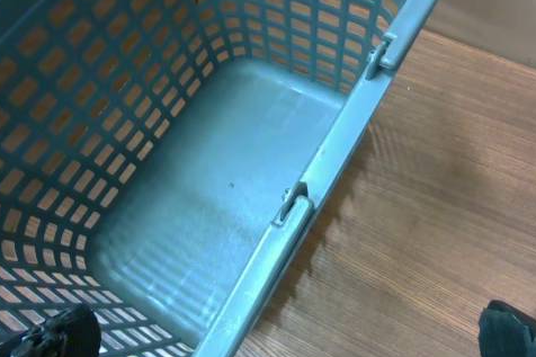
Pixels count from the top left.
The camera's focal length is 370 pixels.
Left or right: where is the basket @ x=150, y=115 relative to the jaws?
Options: left | right
Answer:
left
How far forward, along the gripper's axis, is the basket from the tips of the jaws?
Options: 25.3 centimetres | 37.3 centimetres
Answer:
37.3 centimetres
